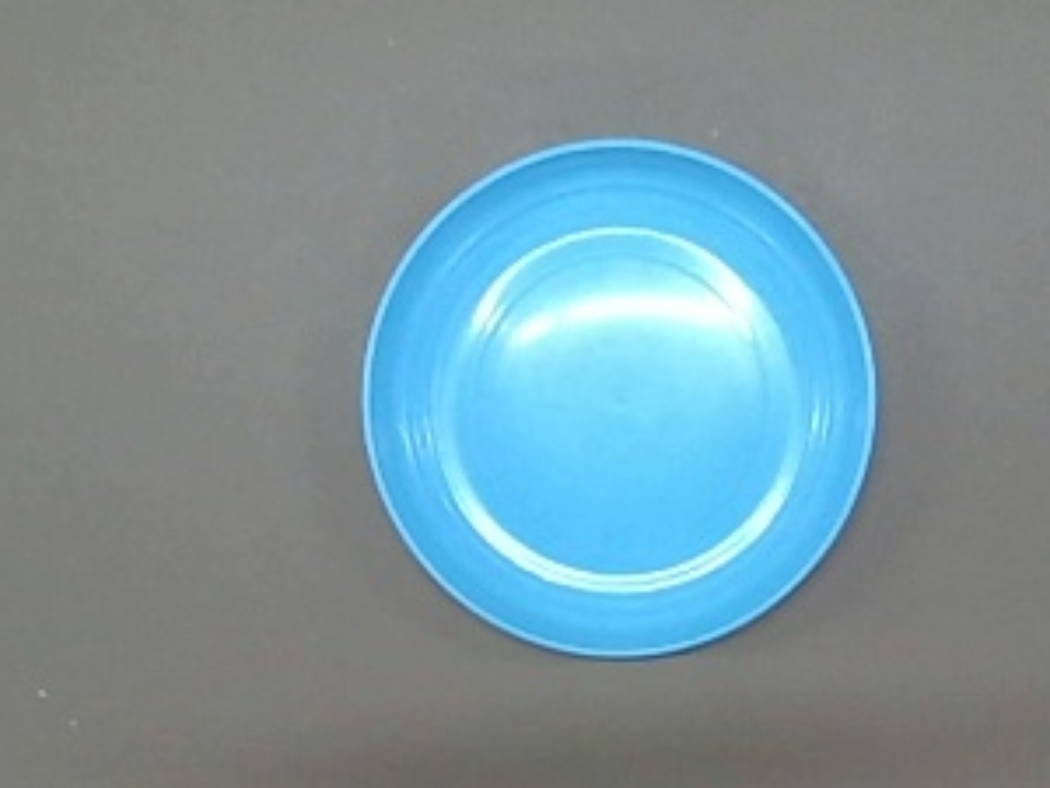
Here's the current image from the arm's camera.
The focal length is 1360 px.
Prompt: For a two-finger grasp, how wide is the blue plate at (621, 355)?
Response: 196 millimeters.

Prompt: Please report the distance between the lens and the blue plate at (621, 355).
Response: 536 millimeters.

